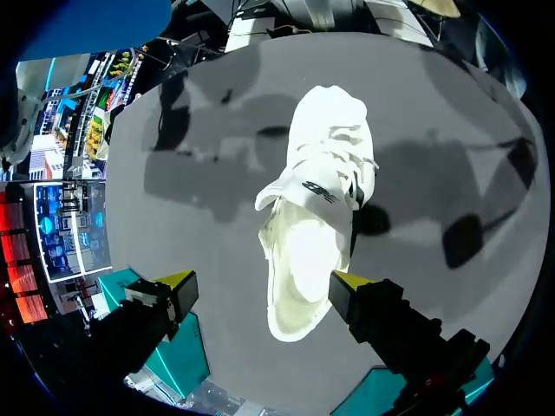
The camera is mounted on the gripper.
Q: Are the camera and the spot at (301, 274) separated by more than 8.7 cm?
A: yes
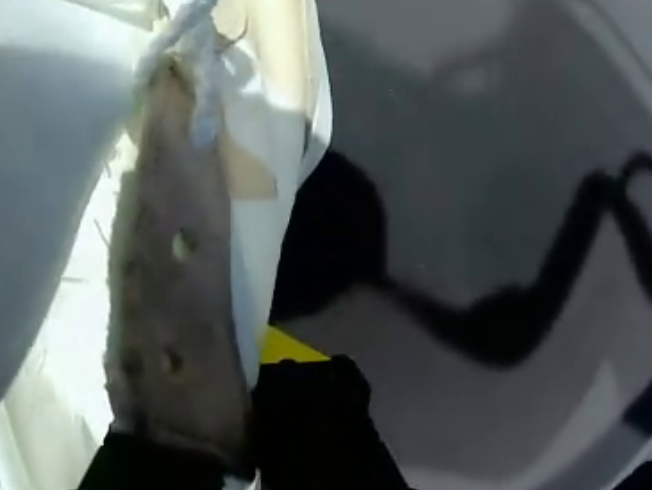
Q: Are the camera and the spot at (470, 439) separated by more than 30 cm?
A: no
